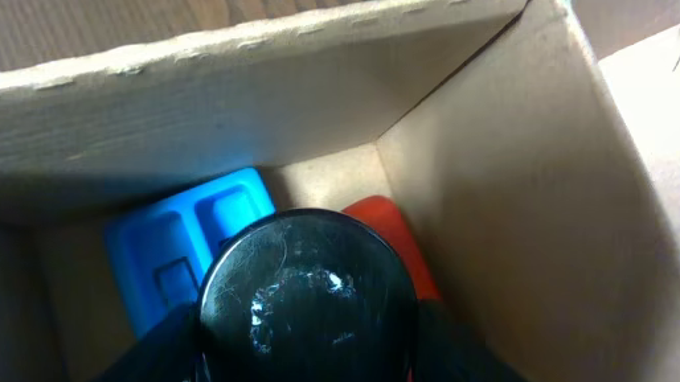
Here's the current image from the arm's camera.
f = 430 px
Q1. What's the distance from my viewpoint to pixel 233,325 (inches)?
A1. about 3 inches

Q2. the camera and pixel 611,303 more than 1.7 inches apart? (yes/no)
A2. yes

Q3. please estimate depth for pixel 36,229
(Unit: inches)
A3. about 5 inches

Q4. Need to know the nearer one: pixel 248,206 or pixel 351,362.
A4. pixel 351,362

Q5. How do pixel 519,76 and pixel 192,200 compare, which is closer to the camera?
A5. pixel 519,76

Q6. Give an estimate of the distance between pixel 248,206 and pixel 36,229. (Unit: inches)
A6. about 3 inches

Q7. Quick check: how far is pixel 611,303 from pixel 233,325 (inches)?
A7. about 3 inches

